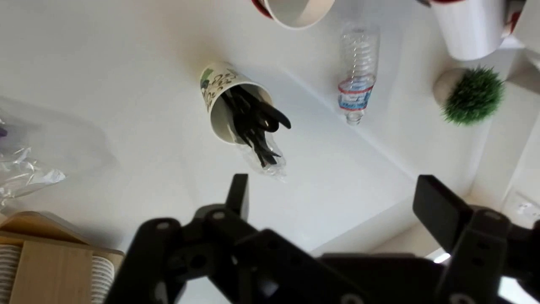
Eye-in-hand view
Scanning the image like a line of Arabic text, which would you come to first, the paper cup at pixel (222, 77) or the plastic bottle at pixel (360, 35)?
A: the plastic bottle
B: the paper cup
A
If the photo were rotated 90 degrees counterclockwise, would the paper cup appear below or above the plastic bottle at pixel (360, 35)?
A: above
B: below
B
